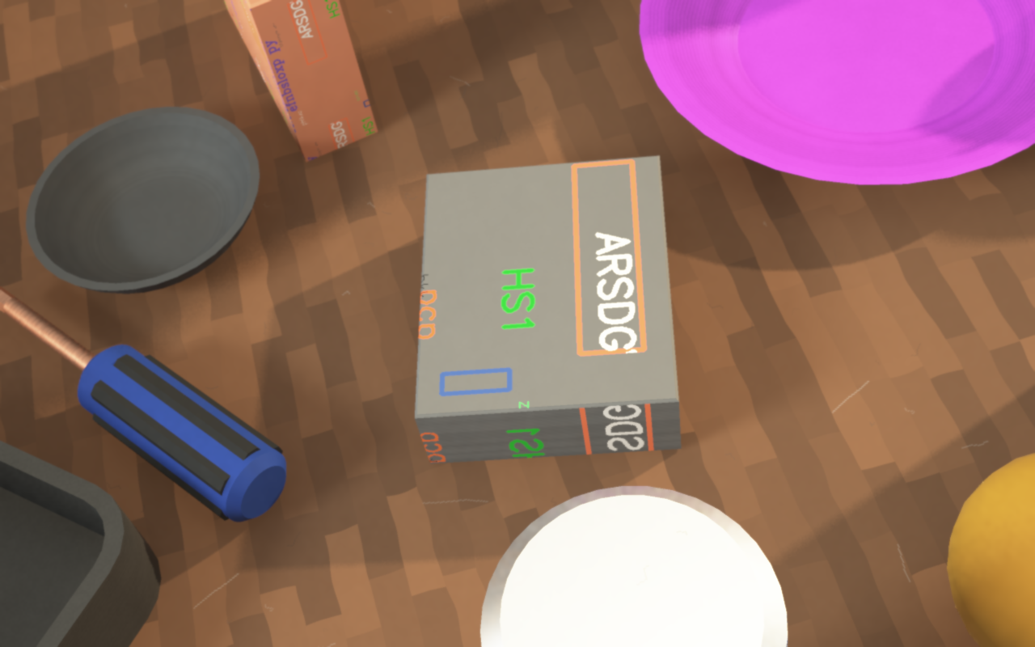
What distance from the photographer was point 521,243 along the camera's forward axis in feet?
1.38

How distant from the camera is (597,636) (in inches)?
9.19

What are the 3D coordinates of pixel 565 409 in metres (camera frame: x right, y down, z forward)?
(0.013, 0.024, 0.385)

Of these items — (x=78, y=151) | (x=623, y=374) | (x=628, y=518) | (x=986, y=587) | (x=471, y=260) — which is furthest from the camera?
(x=78, y=151)

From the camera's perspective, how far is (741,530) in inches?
9.64

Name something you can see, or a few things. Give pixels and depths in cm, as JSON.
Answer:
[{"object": "screwdriver", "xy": [169, 422], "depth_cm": 40.2}]

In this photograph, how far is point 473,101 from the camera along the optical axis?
49.5 centimetres

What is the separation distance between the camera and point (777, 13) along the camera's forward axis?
1.629ft

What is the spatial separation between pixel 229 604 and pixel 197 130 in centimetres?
17.5

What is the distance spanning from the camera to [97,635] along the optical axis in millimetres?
373

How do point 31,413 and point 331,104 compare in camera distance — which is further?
point 331,104

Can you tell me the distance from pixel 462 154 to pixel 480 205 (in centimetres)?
5.6

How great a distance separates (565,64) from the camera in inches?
19.70

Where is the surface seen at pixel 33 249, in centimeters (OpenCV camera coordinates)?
(-15.9, -2.4, 45.2)

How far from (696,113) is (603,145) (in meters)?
0.04

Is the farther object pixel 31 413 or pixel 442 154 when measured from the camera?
pixel 442 154

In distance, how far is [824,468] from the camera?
0.40m

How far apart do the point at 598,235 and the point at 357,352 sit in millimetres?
86
